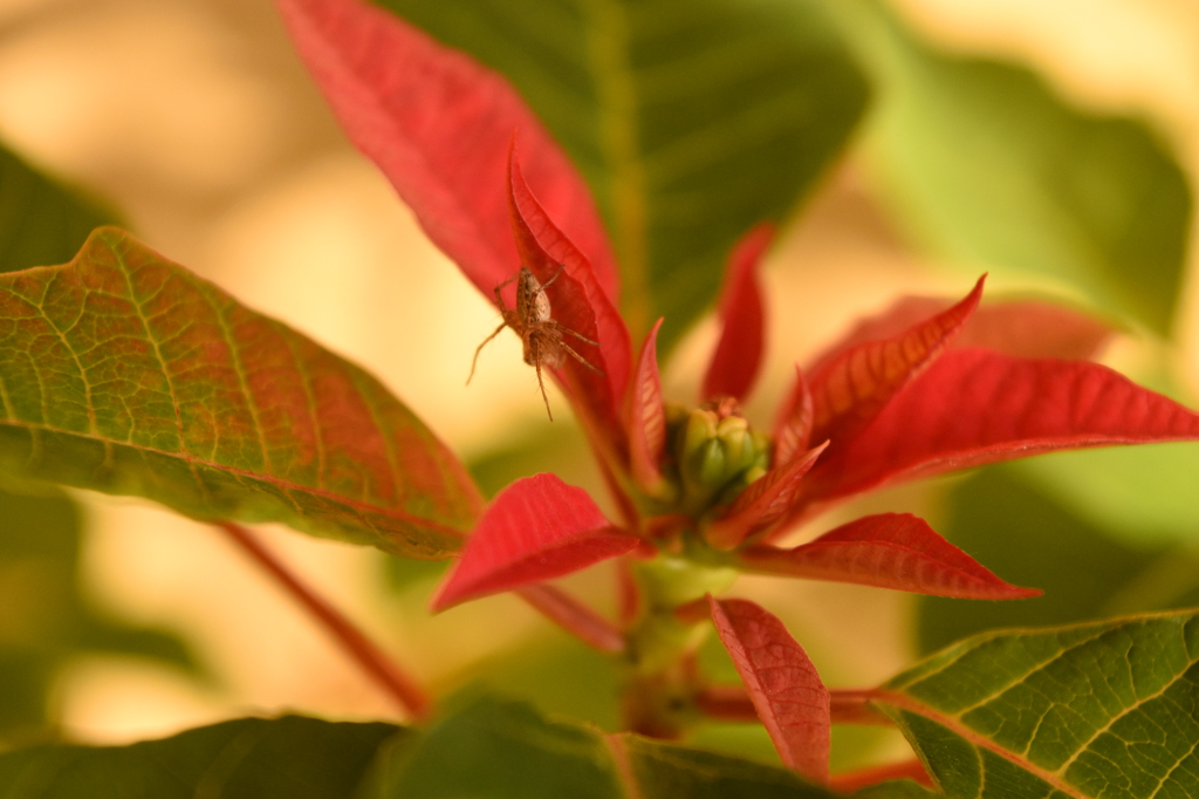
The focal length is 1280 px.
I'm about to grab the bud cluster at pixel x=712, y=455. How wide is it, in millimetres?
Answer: 9 millimetres
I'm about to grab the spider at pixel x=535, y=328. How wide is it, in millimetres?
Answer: 8 millimetres
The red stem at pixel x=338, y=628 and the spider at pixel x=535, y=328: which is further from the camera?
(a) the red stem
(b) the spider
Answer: a
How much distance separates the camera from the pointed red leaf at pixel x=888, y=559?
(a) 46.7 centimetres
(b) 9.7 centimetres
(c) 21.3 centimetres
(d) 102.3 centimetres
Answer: b
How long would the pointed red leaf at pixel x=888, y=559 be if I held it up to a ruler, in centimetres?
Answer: 2.3 centimetres
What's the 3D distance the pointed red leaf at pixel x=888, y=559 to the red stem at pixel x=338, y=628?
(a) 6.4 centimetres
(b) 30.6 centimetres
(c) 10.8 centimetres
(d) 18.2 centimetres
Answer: a
